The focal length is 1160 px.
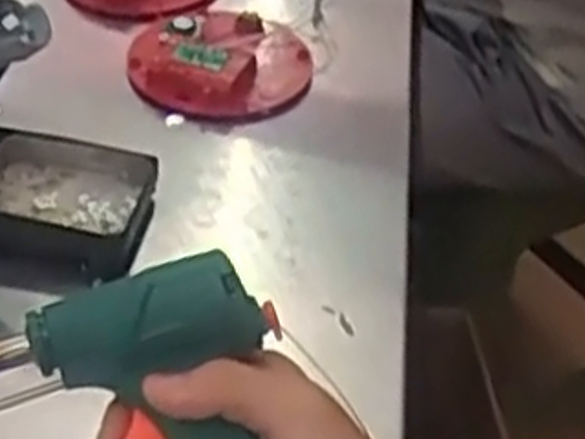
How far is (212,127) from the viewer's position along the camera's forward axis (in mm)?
715

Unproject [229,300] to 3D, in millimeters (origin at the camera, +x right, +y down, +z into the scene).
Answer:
(-25, 32, 462)

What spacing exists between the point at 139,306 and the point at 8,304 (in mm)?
194

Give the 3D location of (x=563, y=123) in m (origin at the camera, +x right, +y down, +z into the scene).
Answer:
(0.228, -0.082, 1.013)

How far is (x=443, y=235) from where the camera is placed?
1045 mm

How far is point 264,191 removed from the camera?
674 millimetres

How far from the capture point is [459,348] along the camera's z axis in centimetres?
109.9

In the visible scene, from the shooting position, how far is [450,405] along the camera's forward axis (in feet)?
3.65

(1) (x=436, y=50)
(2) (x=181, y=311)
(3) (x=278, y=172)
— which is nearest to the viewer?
(2) (x=181, y=311)

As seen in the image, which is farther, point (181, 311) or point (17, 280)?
point (17, 280)

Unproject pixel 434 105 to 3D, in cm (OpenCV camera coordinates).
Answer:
(11.8, -9.6, 98.9)

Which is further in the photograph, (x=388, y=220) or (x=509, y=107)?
(x=509, y=107)

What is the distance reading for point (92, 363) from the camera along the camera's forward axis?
1.504 ft

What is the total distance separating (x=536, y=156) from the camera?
1086mm

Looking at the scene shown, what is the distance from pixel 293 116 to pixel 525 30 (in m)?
0.35

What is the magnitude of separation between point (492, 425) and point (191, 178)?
1.831 ft

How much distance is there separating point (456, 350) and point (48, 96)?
43.8cm

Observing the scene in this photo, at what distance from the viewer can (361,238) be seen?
2.134ft

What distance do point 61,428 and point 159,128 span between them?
0.763ft

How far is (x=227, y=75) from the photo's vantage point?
72.7 centimetres

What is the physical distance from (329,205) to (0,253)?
0.19 meters

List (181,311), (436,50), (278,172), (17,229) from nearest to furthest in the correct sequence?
1. (181,311)
2. (17,229)
3. (278,172)
4. (436,50)

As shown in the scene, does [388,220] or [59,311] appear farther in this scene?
[388,220]
